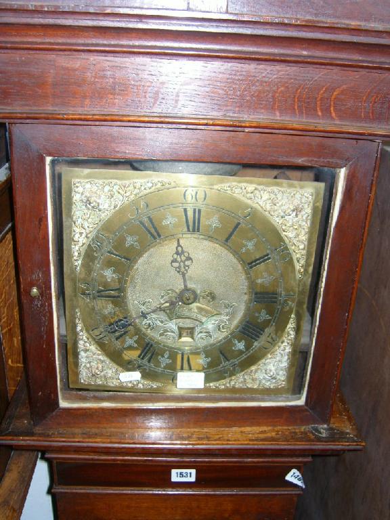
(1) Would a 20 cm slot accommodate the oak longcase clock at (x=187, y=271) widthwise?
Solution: no
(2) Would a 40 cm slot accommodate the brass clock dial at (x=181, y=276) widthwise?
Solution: yes
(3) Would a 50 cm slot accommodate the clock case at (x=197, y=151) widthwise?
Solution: yes
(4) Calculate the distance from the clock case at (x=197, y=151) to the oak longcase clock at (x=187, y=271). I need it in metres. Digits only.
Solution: 0.145
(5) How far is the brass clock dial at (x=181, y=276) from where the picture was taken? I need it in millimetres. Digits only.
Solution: 908
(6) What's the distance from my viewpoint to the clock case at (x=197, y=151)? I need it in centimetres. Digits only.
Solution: 84.2
